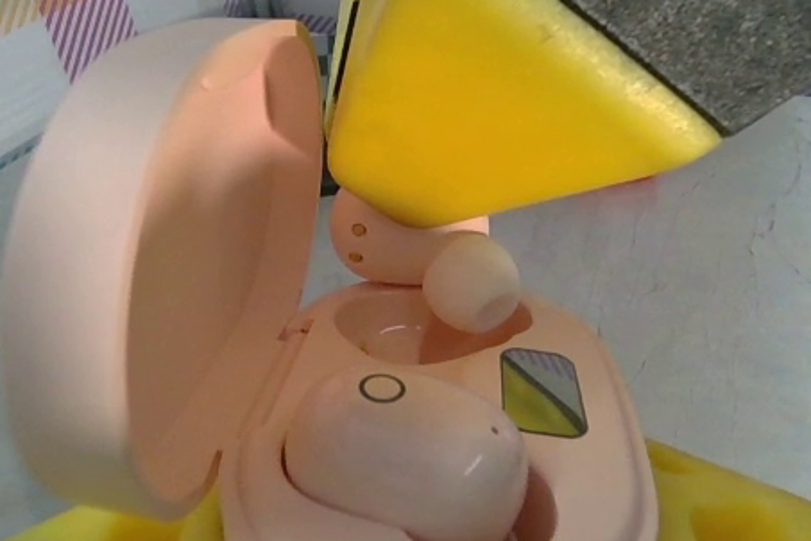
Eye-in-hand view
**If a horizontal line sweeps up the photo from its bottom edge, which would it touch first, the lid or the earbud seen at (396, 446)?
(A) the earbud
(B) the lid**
A

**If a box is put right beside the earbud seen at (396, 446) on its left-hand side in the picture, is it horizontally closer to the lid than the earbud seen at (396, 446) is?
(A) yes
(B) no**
A

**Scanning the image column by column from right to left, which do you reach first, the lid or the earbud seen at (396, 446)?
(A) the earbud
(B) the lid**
A

